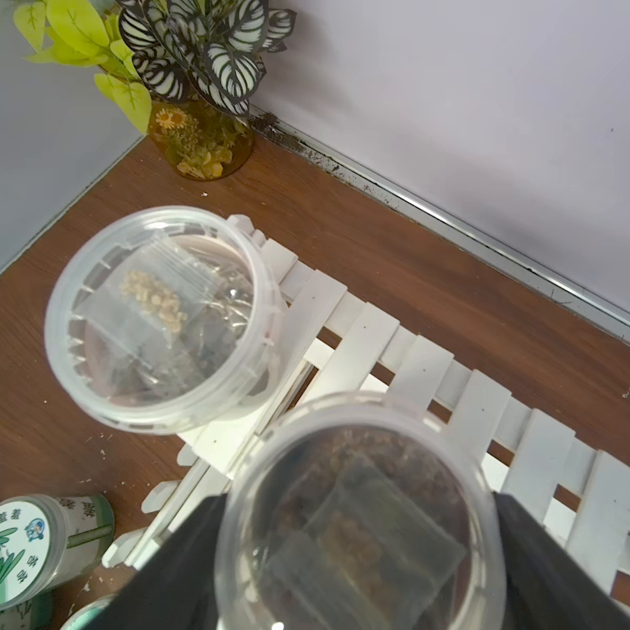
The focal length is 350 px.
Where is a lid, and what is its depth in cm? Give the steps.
Position in the image: (361, 534)
Edge pixels: (226, 511), (494, 511)
Size in pixels = 494 - 226 = 268 px
Real size ≈ 6.6 cm
Depth = focal length × real size / size in pixels = 350 × 6.6 / 268 = 8.6 cm
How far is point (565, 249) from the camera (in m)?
0.461
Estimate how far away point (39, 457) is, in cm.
42.3
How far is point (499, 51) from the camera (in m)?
0.331
